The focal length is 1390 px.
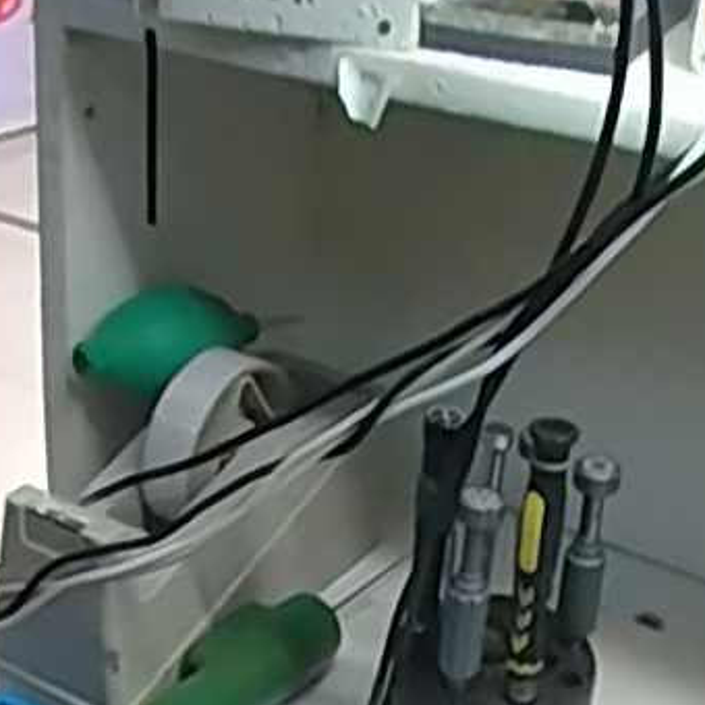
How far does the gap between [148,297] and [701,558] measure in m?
0.309

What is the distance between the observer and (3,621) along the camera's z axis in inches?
21.86

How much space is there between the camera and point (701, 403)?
2.233ft

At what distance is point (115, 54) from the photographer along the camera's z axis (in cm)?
56.1

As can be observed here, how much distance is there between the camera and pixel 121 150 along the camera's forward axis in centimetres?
59.2

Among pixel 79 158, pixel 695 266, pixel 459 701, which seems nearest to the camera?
pixel 459 701

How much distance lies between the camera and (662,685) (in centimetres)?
62.0

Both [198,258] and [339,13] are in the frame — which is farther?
[198,258]

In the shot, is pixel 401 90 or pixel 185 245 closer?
pixel 401 90

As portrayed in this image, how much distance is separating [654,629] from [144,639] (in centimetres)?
25.2

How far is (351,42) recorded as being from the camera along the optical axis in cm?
48.8

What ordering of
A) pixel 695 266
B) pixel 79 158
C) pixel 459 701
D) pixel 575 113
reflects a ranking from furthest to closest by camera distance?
pixel 695 266
pixel 79 158
pixel 459 701
pixel 575 113

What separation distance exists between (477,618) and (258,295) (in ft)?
0.718

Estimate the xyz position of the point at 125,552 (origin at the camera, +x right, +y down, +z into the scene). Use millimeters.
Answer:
(-85, 75, 520)

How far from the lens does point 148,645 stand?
554mm

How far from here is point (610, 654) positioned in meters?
0.634

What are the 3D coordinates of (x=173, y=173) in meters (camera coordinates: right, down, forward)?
(-0.073, -0.072, 0.568)

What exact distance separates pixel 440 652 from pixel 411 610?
0.019m

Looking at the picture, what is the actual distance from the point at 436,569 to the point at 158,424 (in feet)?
0.508

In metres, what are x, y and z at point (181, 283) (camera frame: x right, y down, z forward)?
(-0.077, -0.031, 0.629)

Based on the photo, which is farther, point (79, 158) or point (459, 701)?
point (79, 158)

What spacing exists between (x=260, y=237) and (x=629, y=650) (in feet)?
0.848

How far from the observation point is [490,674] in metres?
0.524
